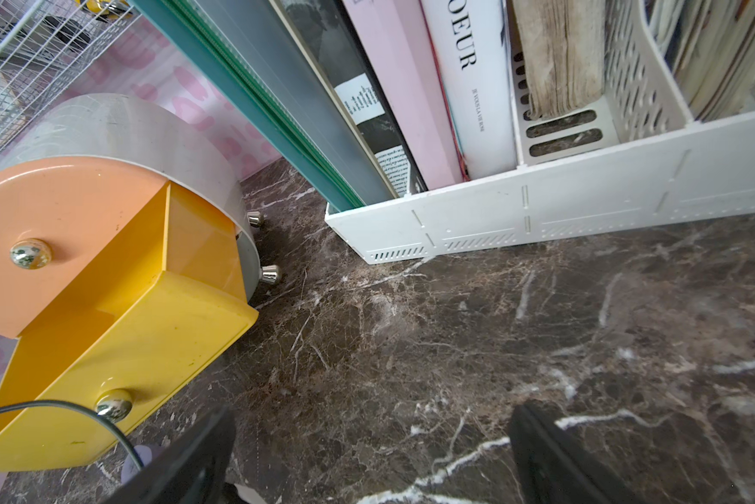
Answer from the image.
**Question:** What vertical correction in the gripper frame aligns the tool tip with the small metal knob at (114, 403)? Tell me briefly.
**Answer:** It's 9.7 cm down.

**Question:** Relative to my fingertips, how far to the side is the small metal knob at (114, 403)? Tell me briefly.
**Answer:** Approximately 18.8 cm to the left.

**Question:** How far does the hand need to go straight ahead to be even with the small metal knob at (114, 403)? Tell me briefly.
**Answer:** About 8.2 cm, forward only.

